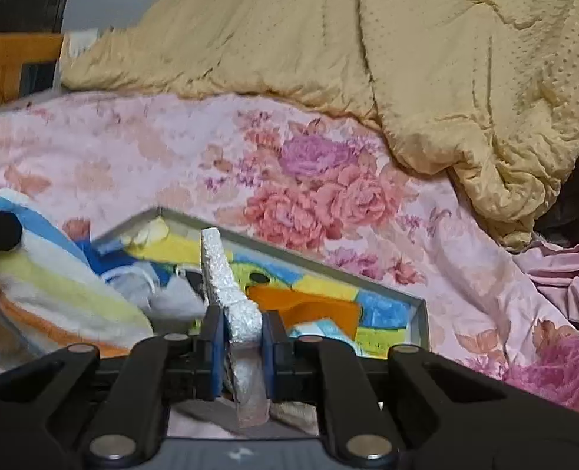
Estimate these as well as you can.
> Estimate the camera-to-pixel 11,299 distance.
6.9 in
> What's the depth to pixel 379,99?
31.8 in
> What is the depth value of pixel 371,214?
26.3 in
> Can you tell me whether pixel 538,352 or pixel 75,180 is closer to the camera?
Pixel 538,352
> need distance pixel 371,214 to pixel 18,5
71.8 in
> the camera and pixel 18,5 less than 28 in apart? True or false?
False
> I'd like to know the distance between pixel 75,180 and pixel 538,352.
23.7 in
